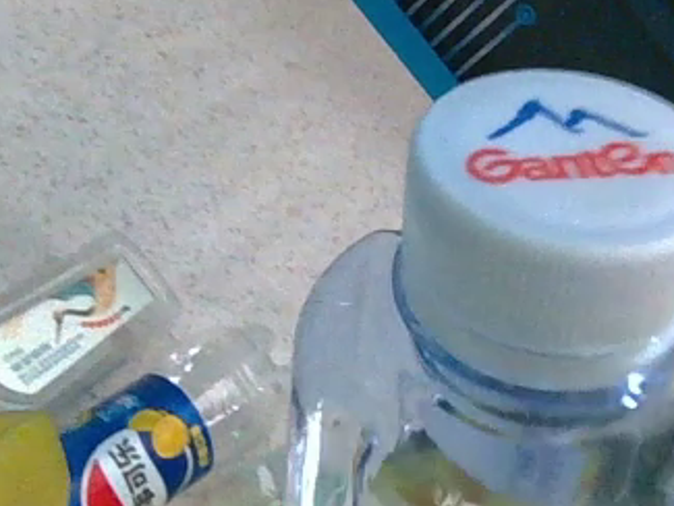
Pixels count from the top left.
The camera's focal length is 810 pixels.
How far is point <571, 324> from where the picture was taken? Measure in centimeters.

7.4

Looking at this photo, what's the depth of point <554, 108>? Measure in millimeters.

80

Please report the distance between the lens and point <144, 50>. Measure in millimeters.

542

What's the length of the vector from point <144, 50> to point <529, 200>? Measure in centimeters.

50.9

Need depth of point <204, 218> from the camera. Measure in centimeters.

51.4

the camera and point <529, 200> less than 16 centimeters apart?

Yes

